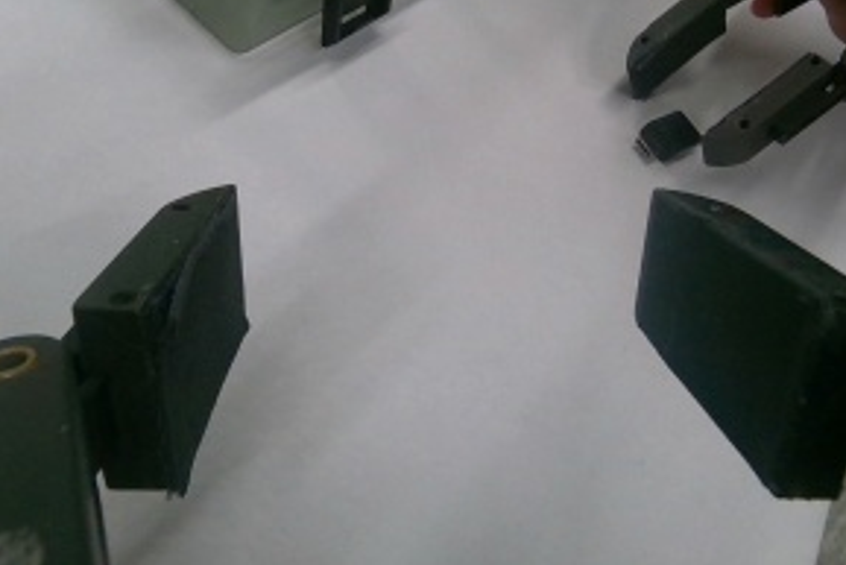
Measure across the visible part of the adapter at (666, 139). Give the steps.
Actual span ≈ 2.2 cm
Opposite edges: (638, 154), (693, 126)
Span in pixels = √((693 - 638)² + (154 - 126)²) = 62 px
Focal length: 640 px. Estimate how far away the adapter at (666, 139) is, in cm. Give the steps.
Depth = focal length · actual span / span in pixels = 640 · 2.2 / 62 = 22.7 cm
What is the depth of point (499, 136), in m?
0.20
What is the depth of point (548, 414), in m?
0.16
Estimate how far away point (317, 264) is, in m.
0.15
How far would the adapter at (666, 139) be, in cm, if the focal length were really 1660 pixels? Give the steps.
Depth = focal length · actual span / span in pixels = 1660 · 2.2 / 62 = 58.9 cm
